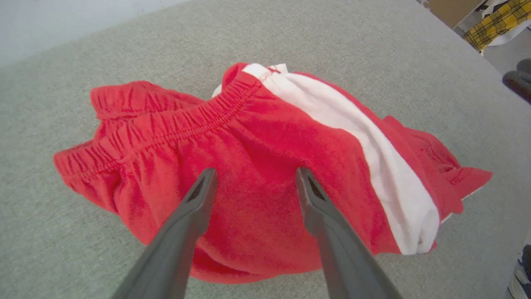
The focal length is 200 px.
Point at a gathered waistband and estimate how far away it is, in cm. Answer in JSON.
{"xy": [166, 128], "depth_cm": 12.1}
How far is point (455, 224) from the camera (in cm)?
18.3
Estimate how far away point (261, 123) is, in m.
0.122
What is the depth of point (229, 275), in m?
0.119
